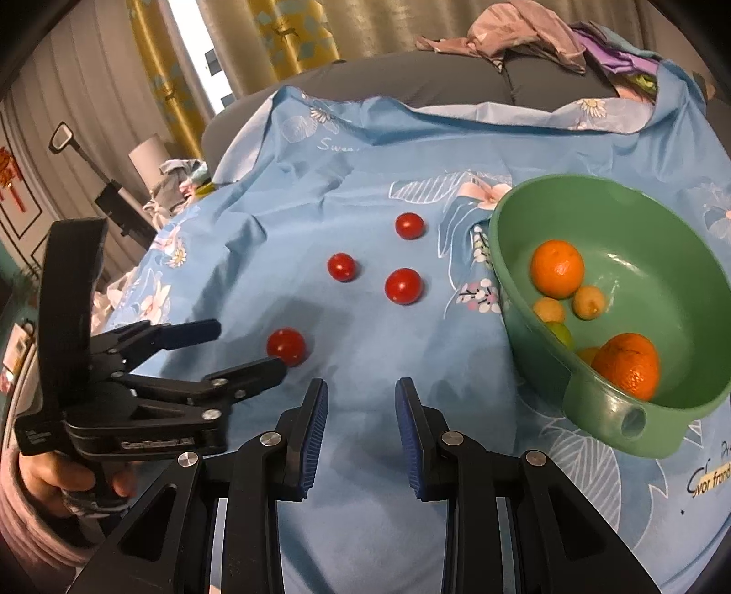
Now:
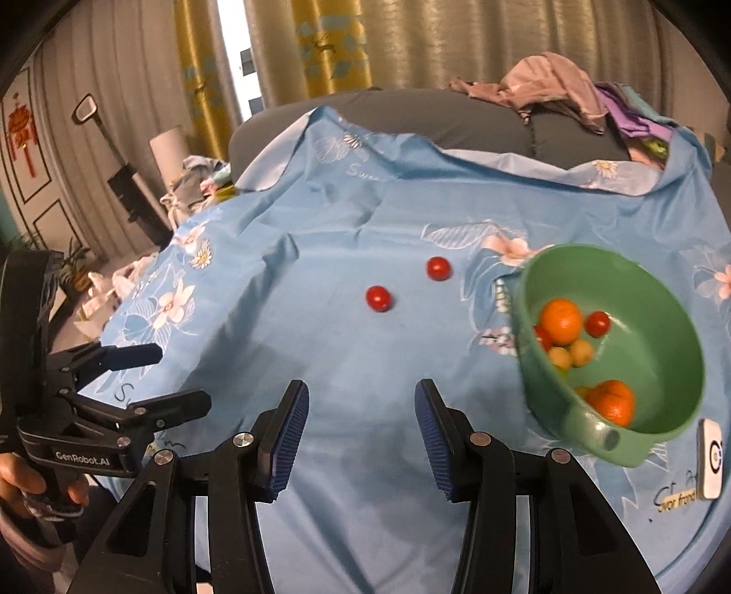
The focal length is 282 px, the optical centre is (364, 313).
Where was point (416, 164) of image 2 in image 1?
[388, 128]
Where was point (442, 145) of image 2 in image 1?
[413, 104]
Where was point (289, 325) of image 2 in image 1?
[254, 309]
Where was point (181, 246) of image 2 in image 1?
[161, 249]
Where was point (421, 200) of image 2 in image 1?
[394, 162]
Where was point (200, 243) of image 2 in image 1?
[176, 242]
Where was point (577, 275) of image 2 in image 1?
[570, 212]
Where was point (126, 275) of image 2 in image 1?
[119, 288]
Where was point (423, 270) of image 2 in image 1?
[393, 230]
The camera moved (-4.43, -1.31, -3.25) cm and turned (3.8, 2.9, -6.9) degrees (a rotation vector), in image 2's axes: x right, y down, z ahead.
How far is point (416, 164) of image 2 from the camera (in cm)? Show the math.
Match in image 1: (388, 128)
Lens distortion: too large to triangulate
Estimated depth: about 52.0 cm
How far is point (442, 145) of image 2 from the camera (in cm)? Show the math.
Match in image 1: (413, 104)
Lens distortion: too large to triangulate
Estimated depth: about 50.3 cm
